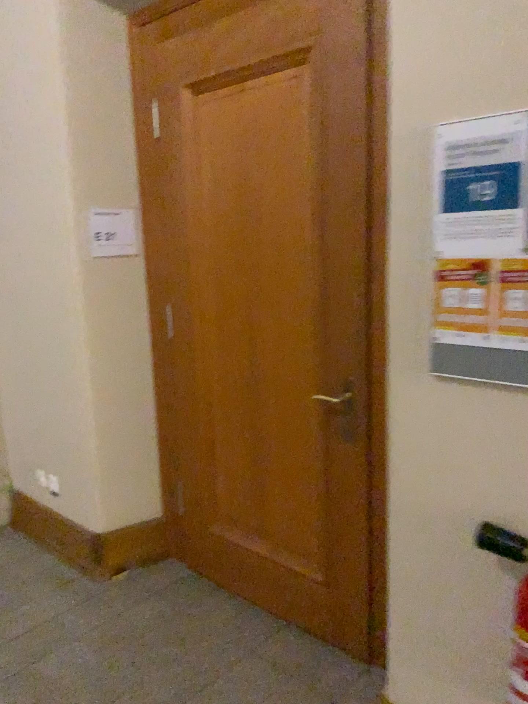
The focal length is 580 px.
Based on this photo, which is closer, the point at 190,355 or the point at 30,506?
the point at 190,355

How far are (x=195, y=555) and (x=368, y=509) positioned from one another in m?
1.13

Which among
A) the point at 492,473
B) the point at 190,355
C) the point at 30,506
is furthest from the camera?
the point at 30,506

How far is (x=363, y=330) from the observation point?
6.51 ft

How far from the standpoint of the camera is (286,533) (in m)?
2.40

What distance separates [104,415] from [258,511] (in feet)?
2.78

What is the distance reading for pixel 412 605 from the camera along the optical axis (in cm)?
165

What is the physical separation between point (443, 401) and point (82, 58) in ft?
6.75

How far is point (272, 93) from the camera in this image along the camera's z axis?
2.11m

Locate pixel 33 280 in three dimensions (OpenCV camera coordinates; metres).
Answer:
(-1.15, -0.32, 2.93)

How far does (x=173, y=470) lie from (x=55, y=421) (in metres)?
0.71

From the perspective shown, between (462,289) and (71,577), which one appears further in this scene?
(71,577)

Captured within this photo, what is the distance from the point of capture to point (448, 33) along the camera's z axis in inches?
52.3

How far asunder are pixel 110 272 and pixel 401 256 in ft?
5.10

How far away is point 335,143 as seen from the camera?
6.37 ft

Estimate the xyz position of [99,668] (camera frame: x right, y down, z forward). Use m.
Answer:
(-0.61, 1.21, 2.17)

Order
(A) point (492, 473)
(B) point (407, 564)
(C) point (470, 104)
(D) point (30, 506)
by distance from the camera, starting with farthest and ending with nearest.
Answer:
(D) point (30, 506) → (B) point (407, 564) → (A) point (492, 473) → (C) point (470, 104)

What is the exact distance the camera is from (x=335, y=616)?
2268 millimetres

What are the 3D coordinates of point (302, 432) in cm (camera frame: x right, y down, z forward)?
(15, 34, 225)

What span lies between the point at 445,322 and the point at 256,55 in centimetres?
131

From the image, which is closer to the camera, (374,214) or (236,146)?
(374,214)

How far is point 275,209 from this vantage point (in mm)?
2178

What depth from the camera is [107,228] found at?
2609 mm
